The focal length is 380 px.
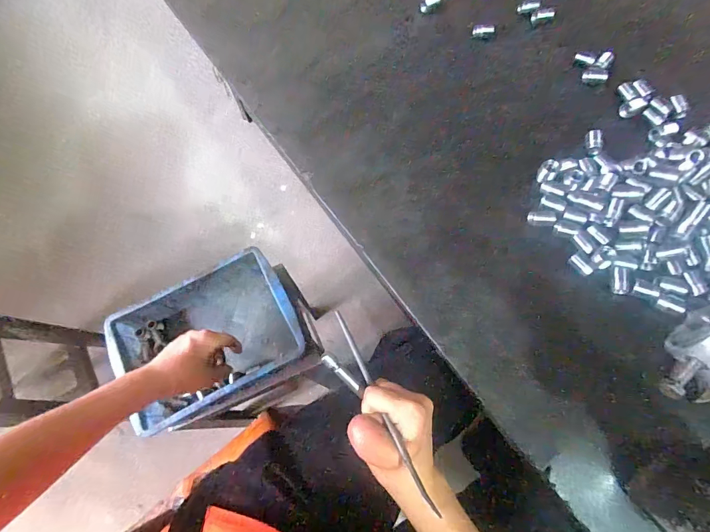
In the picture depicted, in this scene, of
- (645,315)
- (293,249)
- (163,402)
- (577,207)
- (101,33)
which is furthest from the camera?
(101,33)

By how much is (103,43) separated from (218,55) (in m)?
1.49

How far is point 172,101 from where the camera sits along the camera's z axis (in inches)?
50.70

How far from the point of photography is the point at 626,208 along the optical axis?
1.239ft

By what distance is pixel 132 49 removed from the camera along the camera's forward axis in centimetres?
153.7

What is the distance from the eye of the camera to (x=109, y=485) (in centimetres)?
86.4

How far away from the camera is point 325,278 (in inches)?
39.86

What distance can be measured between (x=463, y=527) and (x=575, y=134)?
0.43 metres

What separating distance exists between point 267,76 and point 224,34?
3.99 inches

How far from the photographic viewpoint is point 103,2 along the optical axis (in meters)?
1.61

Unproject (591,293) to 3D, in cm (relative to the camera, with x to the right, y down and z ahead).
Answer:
(22.9, 2.7, 36.8)

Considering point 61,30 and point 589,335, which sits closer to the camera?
point 589,335

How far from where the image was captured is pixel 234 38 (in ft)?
1.77

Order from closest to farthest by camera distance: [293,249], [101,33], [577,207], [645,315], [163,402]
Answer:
[645,315]
[577,207]
[163,402]
[293,249]
[101,33]

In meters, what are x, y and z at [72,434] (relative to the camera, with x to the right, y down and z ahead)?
(-0.257, 0.153, 0.343)

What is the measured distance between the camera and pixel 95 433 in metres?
0.37

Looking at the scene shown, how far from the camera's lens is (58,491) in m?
0.80

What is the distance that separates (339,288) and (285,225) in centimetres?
24.5

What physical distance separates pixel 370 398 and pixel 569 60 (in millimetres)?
481

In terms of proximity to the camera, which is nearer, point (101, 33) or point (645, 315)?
point (645, 315)

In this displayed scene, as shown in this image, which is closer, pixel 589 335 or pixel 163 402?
pixel 589 335

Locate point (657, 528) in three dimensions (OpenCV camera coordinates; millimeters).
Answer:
(246, 214, 308)

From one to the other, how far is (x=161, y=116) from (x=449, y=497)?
4.671 feet
